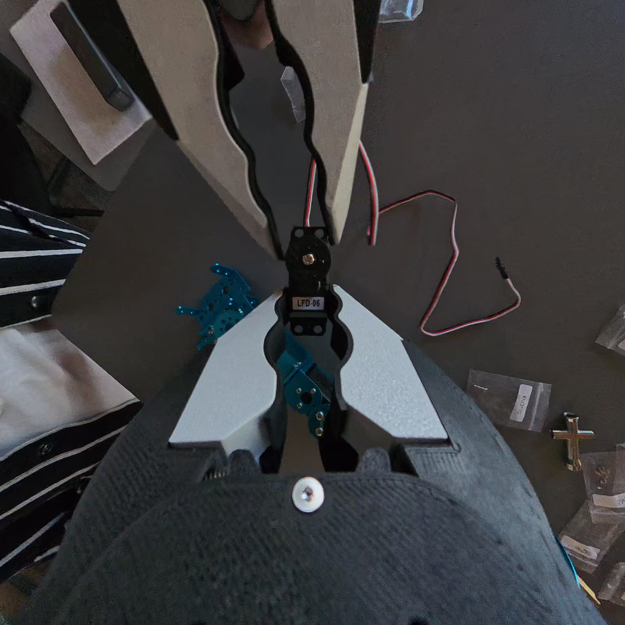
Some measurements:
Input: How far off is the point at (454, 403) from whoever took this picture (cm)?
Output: 7.2 centimetres.
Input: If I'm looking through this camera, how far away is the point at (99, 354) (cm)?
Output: 26.3 centimetres.
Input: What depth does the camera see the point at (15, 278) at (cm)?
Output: 24.8 centimetres.
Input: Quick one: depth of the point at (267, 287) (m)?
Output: 0.229 metres.
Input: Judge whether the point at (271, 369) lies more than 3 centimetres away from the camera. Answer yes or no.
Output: Yes.
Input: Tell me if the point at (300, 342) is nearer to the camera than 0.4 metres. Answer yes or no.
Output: Yes.
